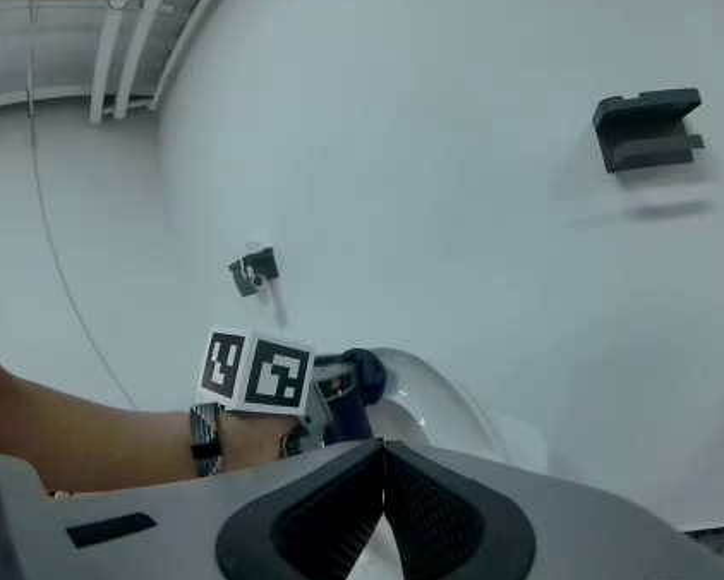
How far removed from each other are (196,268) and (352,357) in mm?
1519

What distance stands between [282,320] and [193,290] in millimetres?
1027

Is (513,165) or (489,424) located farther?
(513,165)

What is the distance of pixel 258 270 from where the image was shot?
0.88 meters

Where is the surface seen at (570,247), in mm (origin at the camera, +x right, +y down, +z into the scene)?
(367, -83, 378)

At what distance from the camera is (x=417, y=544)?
0.225 ft

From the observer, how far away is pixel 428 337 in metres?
0.60

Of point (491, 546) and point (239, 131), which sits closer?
point (491, 546)

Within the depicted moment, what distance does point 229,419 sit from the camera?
0.19 m

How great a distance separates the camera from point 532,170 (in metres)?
0.39

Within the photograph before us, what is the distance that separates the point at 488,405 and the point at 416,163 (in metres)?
0.58

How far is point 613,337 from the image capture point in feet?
1.15

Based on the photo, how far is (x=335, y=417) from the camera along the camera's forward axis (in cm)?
27.6

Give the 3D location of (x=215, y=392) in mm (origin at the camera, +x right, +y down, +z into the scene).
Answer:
(-122, 81, 191)

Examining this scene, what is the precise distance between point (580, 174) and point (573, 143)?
56 millimetres

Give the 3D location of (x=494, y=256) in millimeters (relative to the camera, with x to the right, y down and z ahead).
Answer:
(259, -69, 469)

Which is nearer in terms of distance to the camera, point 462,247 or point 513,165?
point 513,165

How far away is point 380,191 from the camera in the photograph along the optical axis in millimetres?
595

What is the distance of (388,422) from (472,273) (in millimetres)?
338

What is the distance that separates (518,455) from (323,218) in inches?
27.72

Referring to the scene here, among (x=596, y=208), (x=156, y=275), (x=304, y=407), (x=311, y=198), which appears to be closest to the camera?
(x=304, y=407)

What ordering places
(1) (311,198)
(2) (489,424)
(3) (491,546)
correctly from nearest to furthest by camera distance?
(3) (491,546), (2) (489,424), (1) (311,198)

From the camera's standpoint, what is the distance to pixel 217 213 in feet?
3.69
